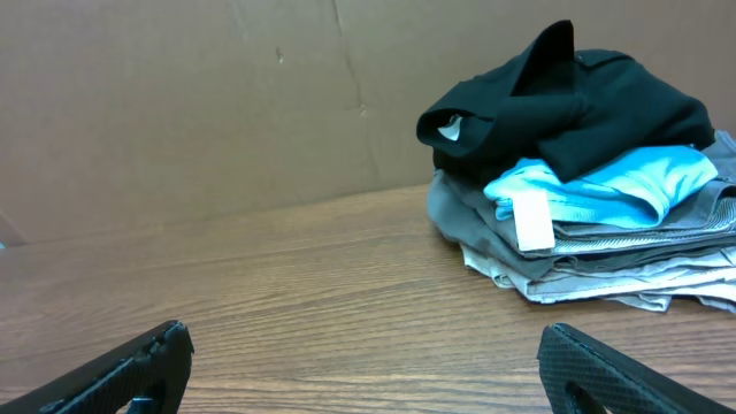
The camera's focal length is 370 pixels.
Guess how far the spot at pixel (59, 143) is from the lens. Answer in millimetres. Tell me briefly. -> Looks like 678 millimeters.
How far is the spot at pixel (369, 199) from me, looking through this camera? Answer in millimetres. Answer in a sentence. -> I'd estimate 633 millimeters.
Which is farther out, the spot at pixel (158, 129) or the spot at pixel (474, 263)? Answer in a sentence. -> The spot at pixel (158, 129) sits farther back.
Work out whether the spot at pixel (407, 148) or the spot at pixel (651, 231) is the more distant one. Tell me briefly. -> Farther: the spot at pixel (407, 148)
